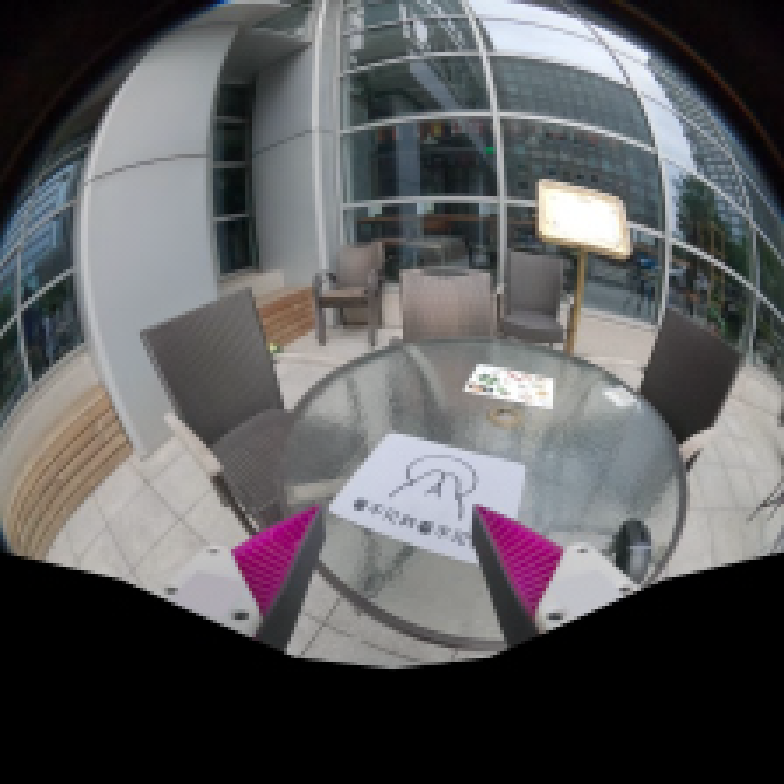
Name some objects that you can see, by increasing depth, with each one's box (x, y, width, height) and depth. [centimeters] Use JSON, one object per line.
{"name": "small white card", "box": [329, 434, 196, 130], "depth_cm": 45.7}
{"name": "brown ring", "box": [486, 406, 36, 24], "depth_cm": 60.9}
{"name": "small white card", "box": [606, 385, 31, 25], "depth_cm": 63.9}
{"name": "small white card", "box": [466, 364, 87, 46], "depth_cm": 73.8}
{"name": "gold sign stand", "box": [536, 178, 94, 176], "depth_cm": 93.7}
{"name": "gray wicker chair", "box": [140, 290, 154, 246], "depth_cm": 108.5}
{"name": "gray wicker chair", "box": [399, 270, 95, 73], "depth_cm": 158.4}
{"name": "gray wicker chair", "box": [500, 252, 64, 94], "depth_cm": 241.2}
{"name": "wooden bench", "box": [256, 287, 59, 59], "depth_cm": 308.9}
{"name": "gray wicker chair", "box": [312, 242, 73, 104], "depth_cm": 317.5}

